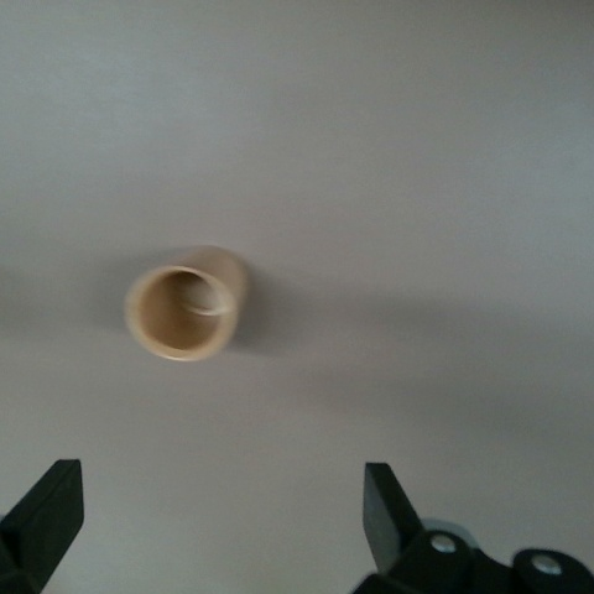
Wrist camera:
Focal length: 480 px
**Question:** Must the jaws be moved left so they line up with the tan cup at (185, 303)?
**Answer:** yes

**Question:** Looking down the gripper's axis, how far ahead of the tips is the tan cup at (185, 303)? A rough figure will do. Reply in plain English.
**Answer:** Measured along the approach axis, the fingertips are short of the tan cup at (185, 303) by 36cm.

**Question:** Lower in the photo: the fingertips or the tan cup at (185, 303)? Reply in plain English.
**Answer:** In the photo, the fingertips appear lower than the tan cup at (185, 303).

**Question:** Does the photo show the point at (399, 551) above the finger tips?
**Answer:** No.

